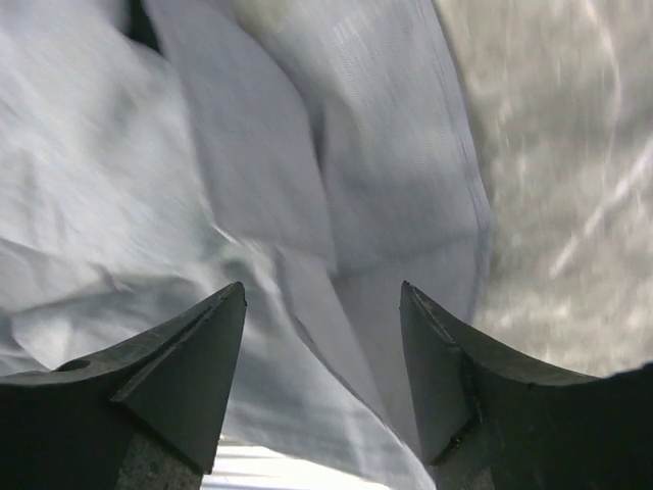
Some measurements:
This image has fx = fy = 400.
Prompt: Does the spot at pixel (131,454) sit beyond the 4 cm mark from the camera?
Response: yes

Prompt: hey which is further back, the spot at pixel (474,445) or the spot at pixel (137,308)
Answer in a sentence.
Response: The more distant is the spot at pixel (137,308).

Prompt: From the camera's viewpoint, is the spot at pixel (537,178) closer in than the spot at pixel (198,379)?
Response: no

